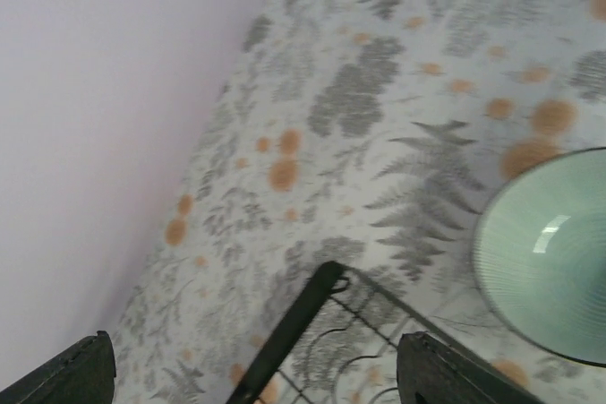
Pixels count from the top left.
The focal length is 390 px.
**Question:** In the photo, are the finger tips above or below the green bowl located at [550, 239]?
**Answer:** below

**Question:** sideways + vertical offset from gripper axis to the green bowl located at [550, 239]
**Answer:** 7.3in to the right, 1.7in down

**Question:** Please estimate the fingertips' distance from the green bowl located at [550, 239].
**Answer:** 9.4in

